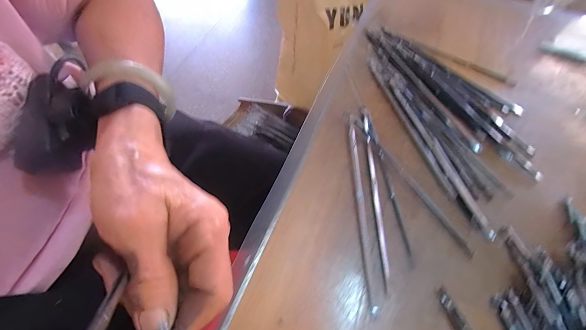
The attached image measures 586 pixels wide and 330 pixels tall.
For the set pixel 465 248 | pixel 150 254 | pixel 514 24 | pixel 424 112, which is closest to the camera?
pixel 150 254

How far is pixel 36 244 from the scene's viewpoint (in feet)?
0.747

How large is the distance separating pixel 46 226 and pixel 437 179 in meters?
0.334

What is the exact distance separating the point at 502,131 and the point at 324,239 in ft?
0.742

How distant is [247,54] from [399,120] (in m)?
1.120

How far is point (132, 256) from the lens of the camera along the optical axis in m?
0.144

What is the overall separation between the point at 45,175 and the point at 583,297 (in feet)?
1.286

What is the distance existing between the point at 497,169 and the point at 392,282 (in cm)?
15.9

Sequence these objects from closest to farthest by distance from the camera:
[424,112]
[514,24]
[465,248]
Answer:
[465,248]
[424,112]
[514,24]

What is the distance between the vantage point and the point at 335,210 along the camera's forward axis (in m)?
0.249

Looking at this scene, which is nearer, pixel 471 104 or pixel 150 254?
pixel 150 254

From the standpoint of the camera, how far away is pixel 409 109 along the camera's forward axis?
303 mm

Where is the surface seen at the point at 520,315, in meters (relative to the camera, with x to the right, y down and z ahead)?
(0.160, 0.106, 0.203)

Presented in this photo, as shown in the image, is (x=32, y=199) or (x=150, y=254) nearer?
(x=150, y=254)

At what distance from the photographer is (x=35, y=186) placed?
21.9 centimetres

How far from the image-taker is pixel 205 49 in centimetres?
134.9

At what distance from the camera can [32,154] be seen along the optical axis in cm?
19.8

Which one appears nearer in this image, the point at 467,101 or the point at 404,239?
the point at 404,239

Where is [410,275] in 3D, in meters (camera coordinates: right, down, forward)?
(0.090, 0.085, 0.222)

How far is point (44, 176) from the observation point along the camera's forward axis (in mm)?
221

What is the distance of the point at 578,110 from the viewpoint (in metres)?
0.329

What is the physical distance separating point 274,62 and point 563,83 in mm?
1008

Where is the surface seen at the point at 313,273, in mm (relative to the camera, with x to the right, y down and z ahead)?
(16, 83, 222)
